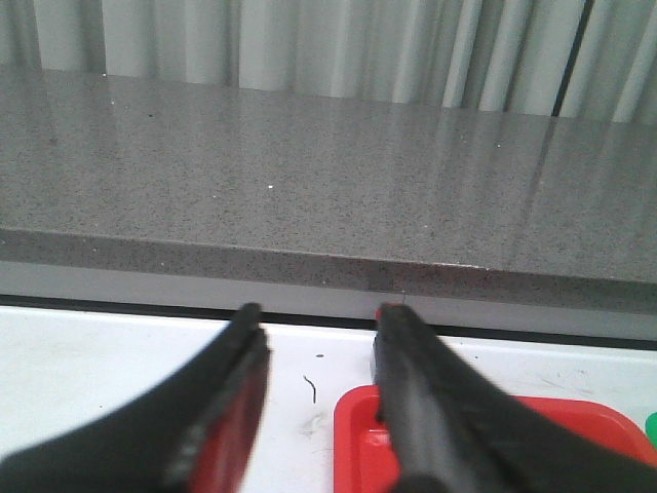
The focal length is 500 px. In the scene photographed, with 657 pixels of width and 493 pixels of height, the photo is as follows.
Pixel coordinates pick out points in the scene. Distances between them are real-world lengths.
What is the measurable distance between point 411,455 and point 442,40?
1114 mm

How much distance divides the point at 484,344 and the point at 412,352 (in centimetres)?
50.9

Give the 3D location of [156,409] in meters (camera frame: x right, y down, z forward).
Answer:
(-0.025, 0.027, 0.074)

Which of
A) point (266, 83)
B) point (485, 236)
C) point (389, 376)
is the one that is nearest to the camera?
point (389, 376)

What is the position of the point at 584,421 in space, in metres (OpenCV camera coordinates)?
(0.223, 0.173, 0.444)

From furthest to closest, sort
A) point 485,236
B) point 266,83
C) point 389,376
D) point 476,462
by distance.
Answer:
point 266,83, point 485,236, point 389,376, point 476,462

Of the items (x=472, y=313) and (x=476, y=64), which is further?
(x=476, y=64)

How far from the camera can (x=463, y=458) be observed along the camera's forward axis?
0.075m

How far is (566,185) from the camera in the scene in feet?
2.492

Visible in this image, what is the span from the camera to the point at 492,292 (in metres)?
0.543

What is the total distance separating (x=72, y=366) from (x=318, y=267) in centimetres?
25.5

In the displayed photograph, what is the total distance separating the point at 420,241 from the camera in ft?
1.855

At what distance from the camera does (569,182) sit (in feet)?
2.540

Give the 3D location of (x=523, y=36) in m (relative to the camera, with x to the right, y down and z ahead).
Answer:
(0.415, -0.402, 1.089)

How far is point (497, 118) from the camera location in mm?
1079

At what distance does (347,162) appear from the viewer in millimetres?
765

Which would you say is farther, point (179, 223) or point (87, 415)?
point (179, 223)

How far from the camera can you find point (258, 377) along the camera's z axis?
0.101 meters

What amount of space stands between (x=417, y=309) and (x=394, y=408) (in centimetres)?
47.0

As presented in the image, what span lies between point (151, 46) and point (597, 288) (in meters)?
0.966

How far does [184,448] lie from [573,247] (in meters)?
0.604

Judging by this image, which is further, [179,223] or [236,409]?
[179,223]

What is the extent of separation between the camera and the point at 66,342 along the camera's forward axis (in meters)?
0.513
